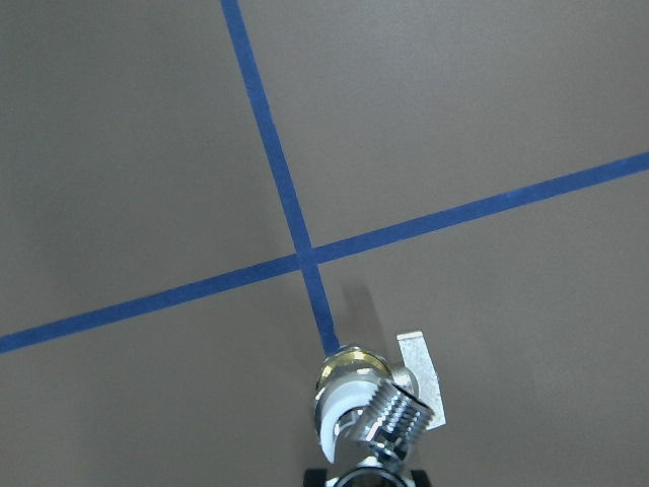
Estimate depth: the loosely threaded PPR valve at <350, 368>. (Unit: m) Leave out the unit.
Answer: 0.232
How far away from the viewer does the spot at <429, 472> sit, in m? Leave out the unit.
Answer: 0.276
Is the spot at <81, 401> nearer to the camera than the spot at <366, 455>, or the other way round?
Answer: spot at <366, 455>
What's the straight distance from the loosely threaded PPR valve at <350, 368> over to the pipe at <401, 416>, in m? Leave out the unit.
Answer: 0.052
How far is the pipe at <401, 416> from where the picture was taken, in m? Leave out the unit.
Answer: 0.184
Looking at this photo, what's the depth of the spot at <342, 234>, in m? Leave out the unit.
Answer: 0.278
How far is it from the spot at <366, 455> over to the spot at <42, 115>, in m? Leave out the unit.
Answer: 0.268
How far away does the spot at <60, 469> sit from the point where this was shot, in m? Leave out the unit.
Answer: 0.284
